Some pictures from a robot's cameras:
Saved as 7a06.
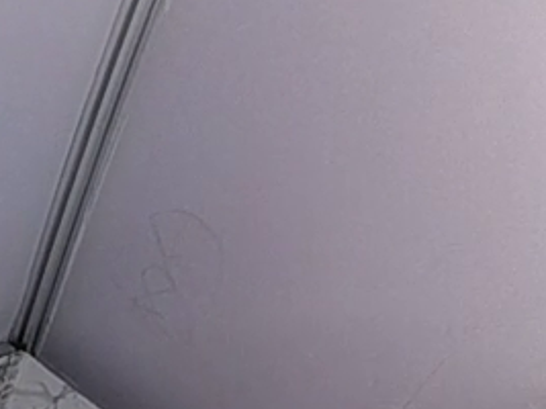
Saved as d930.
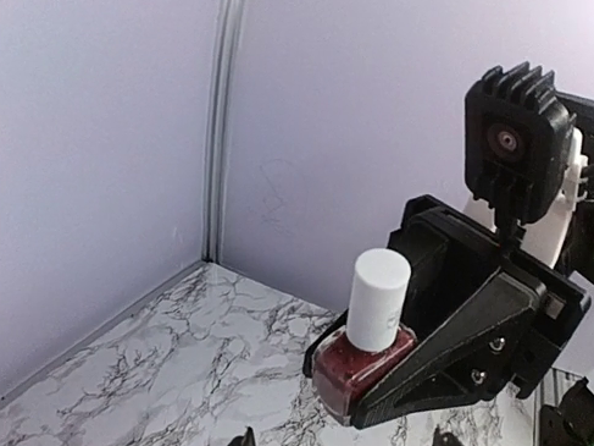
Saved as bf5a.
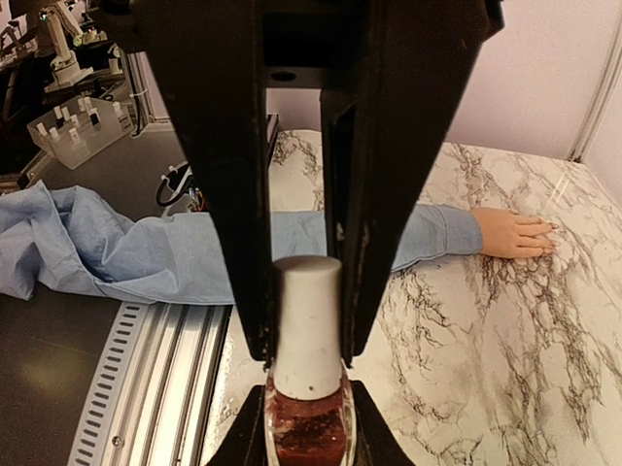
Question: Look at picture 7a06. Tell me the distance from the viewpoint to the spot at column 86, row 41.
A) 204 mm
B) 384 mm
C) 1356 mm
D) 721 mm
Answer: D)

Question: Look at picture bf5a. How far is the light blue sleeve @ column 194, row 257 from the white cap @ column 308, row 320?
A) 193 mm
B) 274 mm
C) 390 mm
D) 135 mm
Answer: B)

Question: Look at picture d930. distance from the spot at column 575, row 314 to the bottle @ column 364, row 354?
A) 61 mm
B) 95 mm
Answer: B)

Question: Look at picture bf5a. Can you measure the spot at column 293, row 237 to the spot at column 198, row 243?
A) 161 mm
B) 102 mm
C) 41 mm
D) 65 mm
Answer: B)

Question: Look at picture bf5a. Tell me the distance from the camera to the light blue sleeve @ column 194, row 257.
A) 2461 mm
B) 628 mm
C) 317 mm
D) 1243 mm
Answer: C)

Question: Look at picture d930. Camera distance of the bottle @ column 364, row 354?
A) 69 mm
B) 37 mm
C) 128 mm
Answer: C)

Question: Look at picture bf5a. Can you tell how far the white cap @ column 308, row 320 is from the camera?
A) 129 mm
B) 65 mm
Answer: B)

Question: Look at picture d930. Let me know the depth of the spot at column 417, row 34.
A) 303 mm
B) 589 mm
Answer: B)

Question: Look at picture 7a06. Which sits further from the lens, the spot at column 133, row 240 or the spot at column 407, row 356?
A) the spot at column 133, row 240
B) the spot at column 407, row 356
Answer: A)

